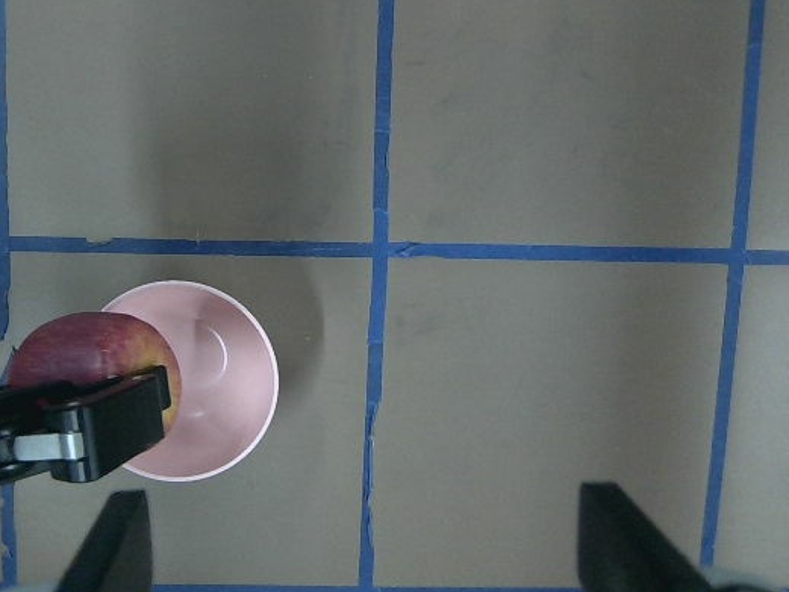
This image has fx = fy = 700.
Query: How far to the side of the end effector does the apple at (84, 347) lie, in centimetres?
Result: Seen from the wrist camera, the apple at (84, 347) is offset from the fingertips by 11.7 cm left.
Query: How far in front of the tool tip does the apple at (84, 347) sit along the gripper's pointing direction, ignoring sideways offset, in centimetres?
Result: The fingertips would draw level with the apple at (84, 347) after a forward move of 16.5 cm.
